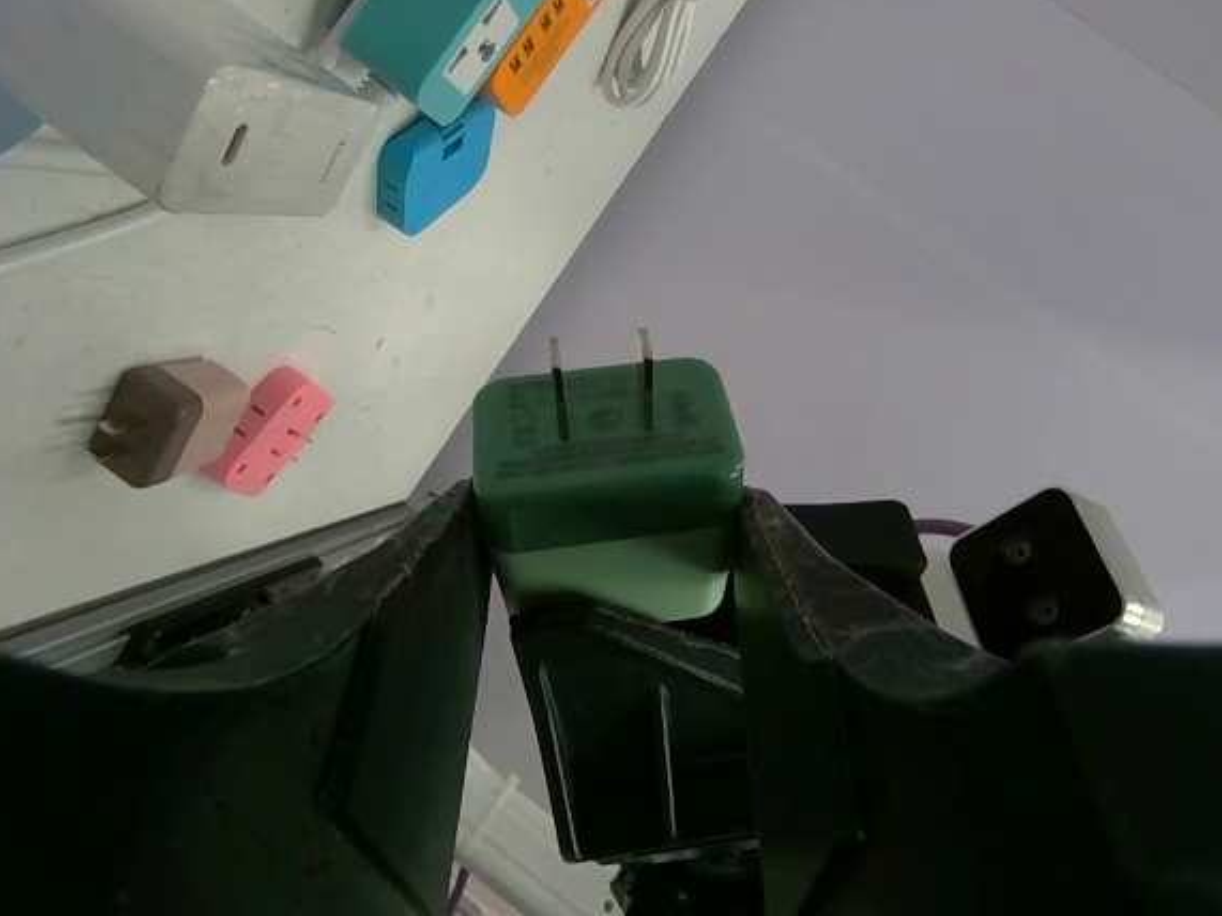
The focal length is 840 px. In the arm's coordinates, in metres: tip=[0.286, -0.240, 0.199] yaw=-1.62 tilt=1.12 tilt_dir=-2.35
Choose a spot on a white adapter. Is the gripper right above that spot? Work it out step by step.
White adapter: at (212, 114)
Spot straight below the gripper: (615, 504)
Error right in the image ≈ 0.019 m, after correcting for the viewing angle (in raw pixels, the point is left of the landing spot)
Error up in the image ≈ 0.014 m
Image right, in the arm's axes = (cos(yaw), sin(yaw)) = (cos(-1.62), sin(-1.62)) = (-0.049, -0.999)
Image up, in the arm's axes = (-sin(yaw), cos(yaw)) = (0.999, -0.049)
Move = error right × image right + error up × image up = 0.019 × (-0.049, -0.999) + 0.014 × (0.999, -0.049) = (0.013, -0.020) m
Target = tip + move = (0.286, -0.240) + (0.013, -0.020) = (0.299, -0.260) m
Length of the move = √(0.013² + (-0.020)²) = 0.024 m
Lined up (within 0.02 m)? 0.024 ≥ 0.02, so no
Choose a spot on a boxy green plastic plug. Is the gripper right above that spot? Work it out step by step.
Boxy green plastic plug: at (606, 465)
Spot straight below the gripper: (615, 504)
Error right in the image ≈ 0.006 m
Error up in the image ≈ 0.023 m
Image right, in the arm's axes = (cos(yaw), sin(yaw)) = (cos(-1.62), sin(-1.62)) = (-0.049, -0.999)
Image up, in the arm's axes = (-sin(yaw), cos(yaw)) = (0.999, -0.049)
Move = error right × image right + error up × image up = 0.006 × (-0.049, -0.999) + 0.023 × (0.999, -0.049) = (0.023, -0.007) m
Target = tip + move = (0.286, -0.240) + (0.023, -0.007) = (0.309, -0.247) m
Length of the move = √(0.023² + (-0.007)²) = 0.024 m
Lined up (within 0.02 m)? 0.024 ≥ 0.02, so no
